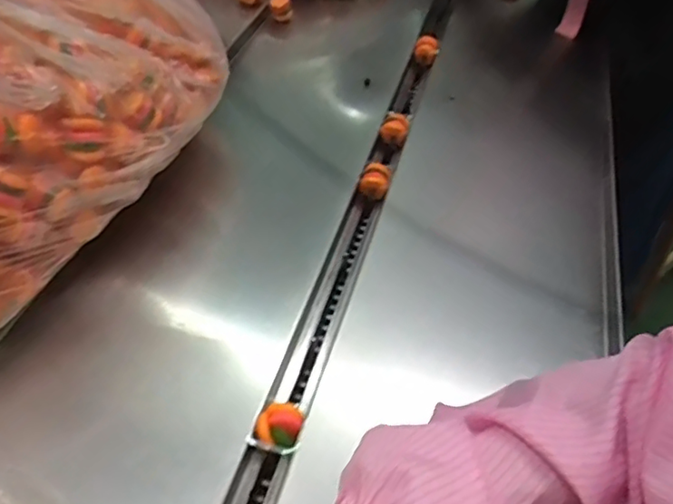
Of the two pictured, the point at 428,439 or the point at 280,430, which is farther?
the point at 280,430

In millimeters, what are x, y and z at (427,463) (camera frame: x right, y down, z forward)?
(50, 117, 325)

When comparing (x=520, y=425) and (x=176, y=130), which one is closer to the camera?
(x=520, y=425)

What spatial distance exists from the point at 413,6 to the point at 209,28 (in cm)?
53.1

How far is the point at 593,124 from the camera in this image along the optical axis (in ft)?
2.651

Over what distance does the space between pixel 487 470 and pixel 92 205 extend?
351mm

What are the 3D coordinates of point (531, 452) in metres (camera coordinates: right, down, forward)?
(0.110, 0.113, 0.332)

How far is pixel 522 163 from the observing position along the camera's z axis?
105.6 centimetres

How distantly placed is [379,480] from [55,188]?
31.1cm

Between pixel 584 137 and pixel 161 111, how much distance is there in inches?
24.19

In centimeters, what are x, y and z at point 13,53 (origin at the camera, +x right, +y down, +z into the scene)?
(-23.3, -14.3, 42.5)

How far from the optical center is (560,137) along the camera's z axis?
90.6 cm

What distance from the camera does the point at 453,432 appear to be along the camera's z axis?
13.69 inches

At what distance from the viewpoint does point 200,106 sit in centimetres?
55.6

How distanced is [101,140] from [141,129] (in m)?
0.041

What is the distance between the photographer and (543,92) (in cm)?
93.9

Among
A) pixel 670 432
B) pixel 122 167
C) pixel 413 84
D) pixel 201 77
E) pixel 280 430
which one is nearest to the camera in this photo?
pixel 670 432

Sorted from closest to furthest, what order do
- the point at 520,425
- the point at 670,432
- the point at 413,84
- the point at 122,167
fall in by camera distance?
the point at 670,432
the point at 520,425
the point at 122,167
the point at 413,84

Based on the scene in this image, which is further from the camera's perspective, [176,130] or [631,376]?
[176,130]

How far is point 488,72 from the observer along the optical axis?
36.96 inches

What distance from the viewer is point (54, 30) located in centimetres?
47.7

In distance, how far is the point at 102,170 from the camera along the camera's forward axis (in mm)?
461
